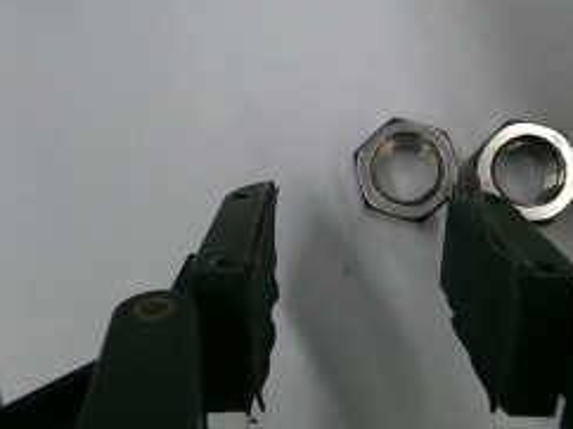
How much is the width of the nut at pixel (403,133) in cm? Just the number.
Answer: 2.2
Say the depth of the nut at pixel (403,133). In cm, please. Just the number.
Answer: 11.4
